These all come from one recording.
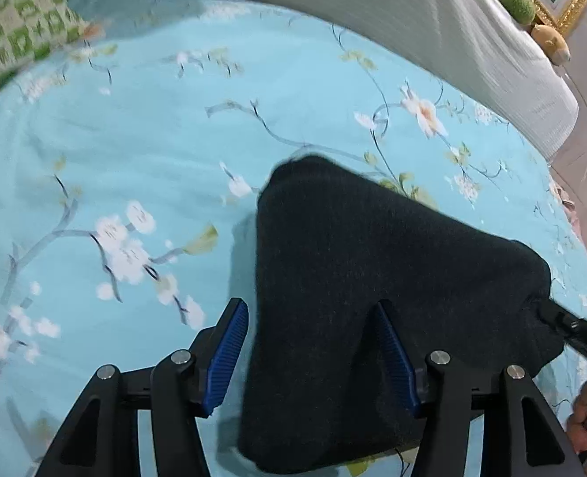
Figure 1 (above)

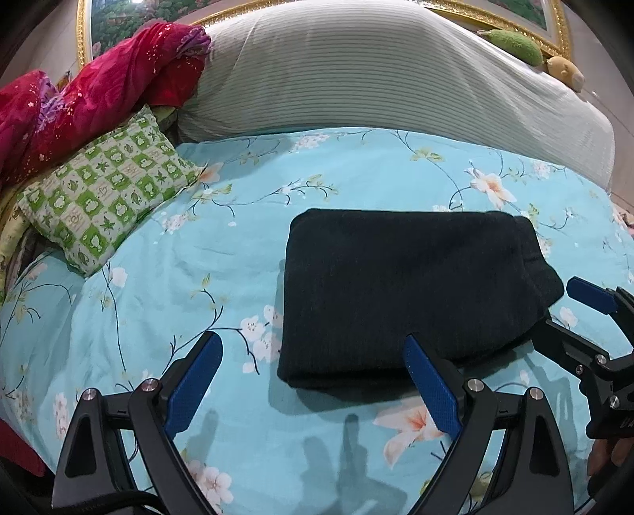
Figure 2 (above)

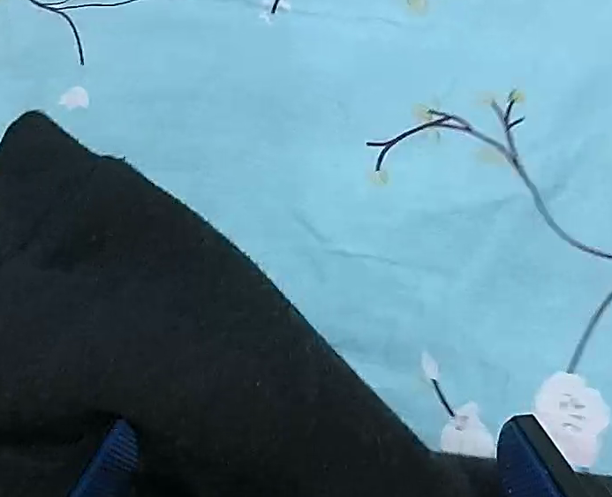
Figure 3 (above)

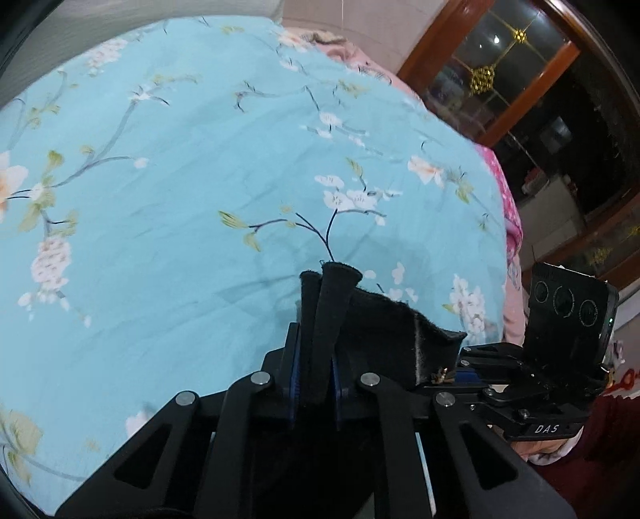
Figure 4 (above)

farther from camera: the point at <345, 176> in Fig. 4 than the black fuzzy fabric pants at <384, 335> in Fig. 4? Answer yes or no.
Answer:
yes
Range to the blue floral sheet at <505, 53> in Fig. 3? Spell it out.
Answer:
twenty centimetres
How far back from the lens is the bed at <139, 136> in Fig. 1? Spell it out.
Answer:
nineteen centimetres
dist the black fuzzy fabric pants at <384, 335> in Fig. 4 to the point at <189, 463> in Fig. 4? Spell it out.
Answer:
eleven centimetres
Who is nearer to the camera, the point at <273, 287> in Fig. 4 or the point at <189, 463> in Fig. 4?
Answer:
the point at <189, 463> in Fig. 4
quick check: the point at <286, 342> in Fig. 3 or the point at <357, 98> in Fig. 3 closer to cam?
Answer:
the point at <286, 342> in Fig. 3
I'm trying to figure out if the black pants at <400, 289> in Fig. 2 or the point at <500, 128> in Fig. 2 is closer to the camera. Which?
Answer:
the black pants at <400, 289> in Fig. 2
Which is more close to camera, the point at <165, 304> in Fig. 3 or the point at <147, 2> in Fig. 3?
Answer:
the point at <165, 304> in Fig. 3
